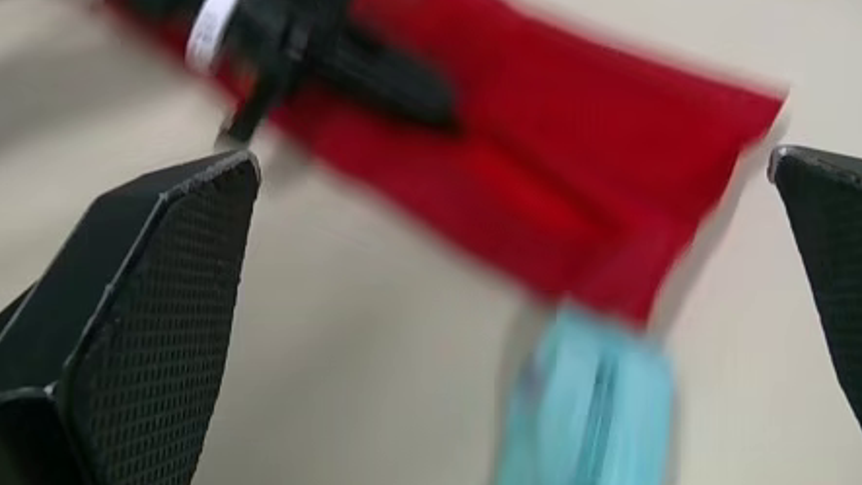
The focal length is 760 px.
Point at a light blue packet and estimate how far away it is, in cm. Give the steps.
Location: (580, 470)
Endpoints: (503, 448), (664, 475)
Span in the image = sqrt((664 - 503)**2 + (475 - 448)**2) = 163 px
Real span ~ 4.6 cm
Depth = focal length * real span / span in the image = 760 * 4.6 / 163 = 21.4 cm
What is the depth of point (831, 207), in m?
0.088
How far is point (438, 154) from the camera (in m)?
0.320
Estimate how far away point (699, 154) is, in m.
0.337
